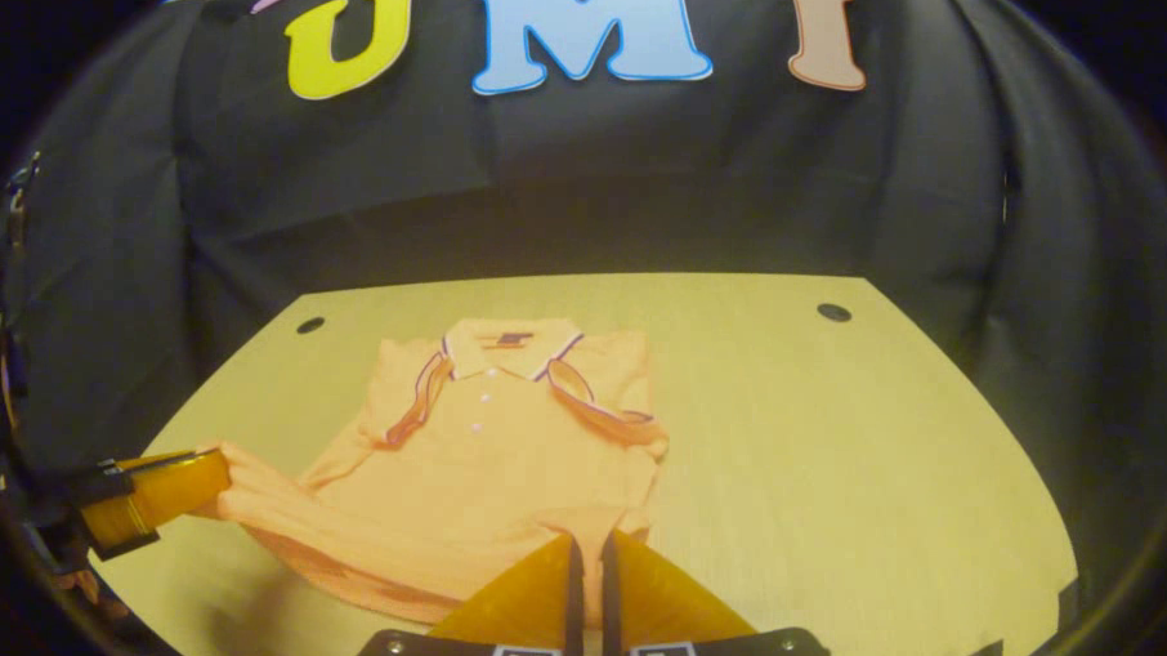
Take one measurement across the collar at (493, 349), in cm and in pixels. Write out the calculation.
Real span: about 15.1 cm
Edges: (442, 350), (568, 348)
Span in the image = sqrt((568 - 442)^2 + (350 - 348)^2) = 126 px
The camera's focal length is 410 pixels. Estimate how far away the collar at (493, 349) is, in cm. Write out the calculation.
Depth = focal length * real span / span in the image = 410 * 15.1 / 126 = 49.1 cm
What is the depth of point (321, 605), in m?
0.203
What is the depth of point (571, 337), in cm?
48.6
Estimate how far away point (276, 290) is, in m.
0.681
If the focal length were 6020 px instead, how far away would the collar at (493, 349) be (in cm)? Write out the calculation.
Depth = focal length * real span / span in the image = 6020 * 15.1 / 126 = 721.4 cm
